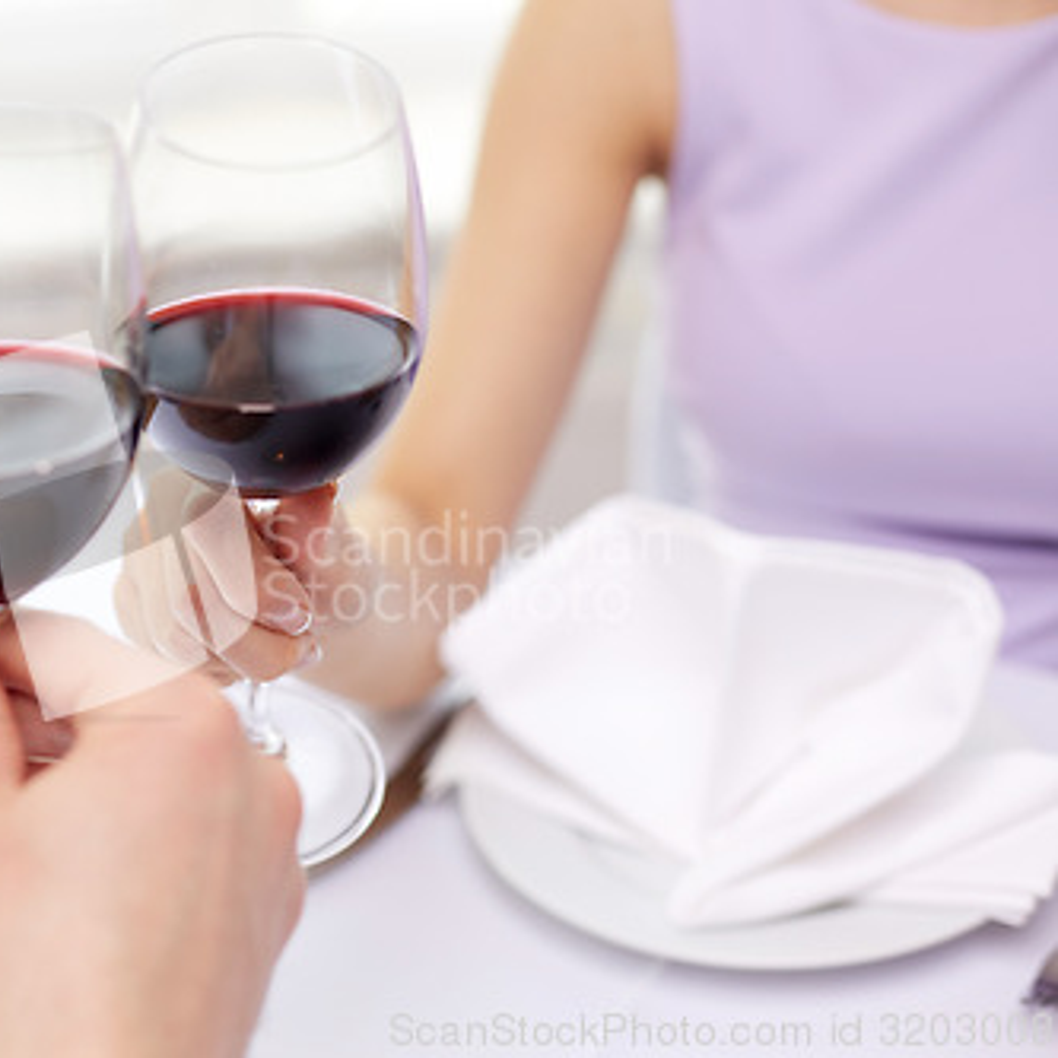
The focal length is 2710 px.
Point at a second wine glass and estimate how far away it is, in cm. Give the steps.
Location: (284, 316)
Opposite edges: (258, 36), (316, 862)
Size in pixels = sqrt((316 - 258)**2 + (862 - 36)**2) = 828 px
Actual size ~ 22.4 cm
Depth = focal length * actual size / size in pixels = 2710 * 22.4 / 828 = 73.3 cm
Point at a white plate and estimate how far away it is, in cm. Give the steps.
Location: (646, 881)
Opposite edges: (474, 843), (976, 926)
Size in pixels = sqrt((976 - 474)**2 + (926 - 843)**2) = 509 px
Actual size ~ 15.0 cm
Depth = focal length * actual size / size in pixels = 2710 * 15.0 / 509 = 79.9 cm
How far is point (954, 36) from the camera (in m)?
1.058
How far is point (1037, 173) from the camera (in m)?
1.054
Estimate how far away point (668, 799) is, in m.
0.837
